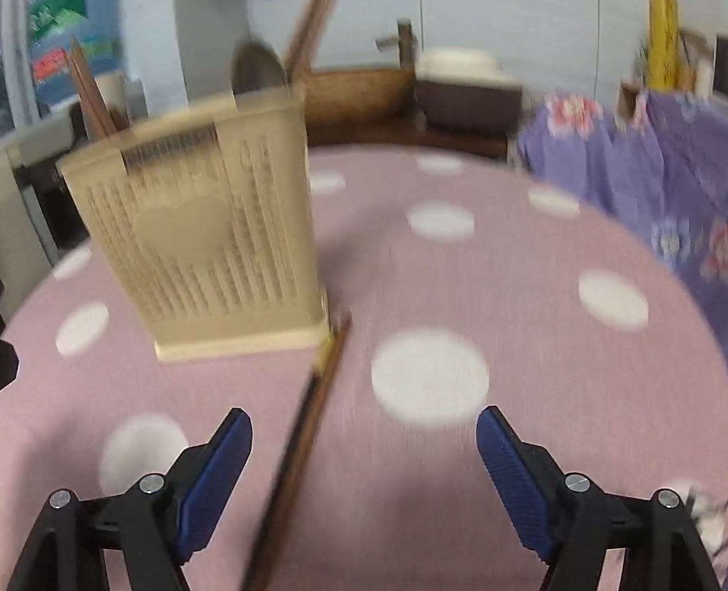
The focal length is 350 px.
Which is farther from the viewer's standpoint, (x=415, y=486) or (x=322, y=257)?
(x=322, y=257)

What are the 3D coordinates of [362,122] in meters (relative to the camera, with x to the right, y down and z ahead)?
(-0.004, -0.413, 0.771)

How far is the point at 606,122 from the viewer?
56.1 centimetres

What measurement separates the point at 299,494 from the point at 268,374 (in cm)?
8.5

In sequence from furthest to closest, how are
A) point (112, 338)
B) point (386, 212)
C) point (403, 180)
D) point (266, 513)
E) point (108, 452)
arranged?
point (403, 180)
point (386, 212)
point (112, 338)
point (108, 452)
point (266, 513)

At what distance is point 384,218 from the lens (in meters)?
0.372

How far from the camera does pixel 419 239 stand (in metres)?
0.335

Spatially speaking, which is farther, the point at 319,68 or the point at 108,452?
the point at 319,68

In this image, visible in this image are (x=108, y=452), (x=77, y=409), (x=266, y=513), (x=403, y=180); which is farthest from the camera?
(x=403, y=180)

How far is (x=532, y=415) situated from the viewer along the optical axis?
17.8 cm

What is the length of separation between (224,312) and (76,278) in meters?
0.310

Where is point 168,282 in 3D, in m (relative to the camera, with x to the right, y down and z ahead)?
(-0.119, -0.009, 0.191)

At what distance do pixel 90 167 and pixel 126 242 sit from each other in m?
0.050

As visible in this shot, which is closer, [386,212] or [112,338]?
[112,338]

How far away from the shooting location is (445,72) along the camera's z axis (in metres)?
0.584

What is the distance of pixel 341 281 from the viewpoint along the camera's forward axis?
28.9 cm

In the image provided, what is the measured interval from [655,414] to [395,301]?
208 mm

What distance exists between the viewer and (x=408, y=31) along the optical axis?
841mm

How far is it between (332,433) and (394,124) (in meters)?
0.767

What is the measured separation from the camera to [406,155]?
55.5 cm

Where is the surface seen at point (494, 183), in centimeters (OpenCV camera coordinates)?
(17.9, -15.7, 44.9)

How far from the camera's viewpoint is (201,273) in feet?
0.626

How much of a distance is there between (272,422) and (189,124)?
163 mm
